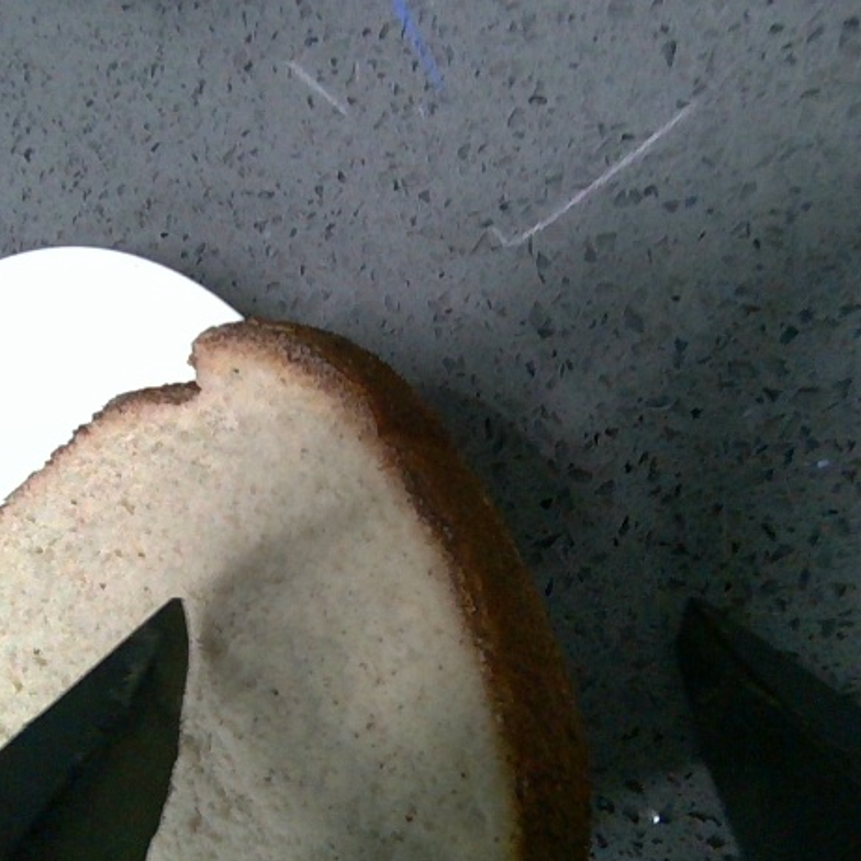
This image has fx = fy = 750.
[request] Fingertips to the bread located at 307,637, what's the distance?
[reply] approx. 1.6 centimetres
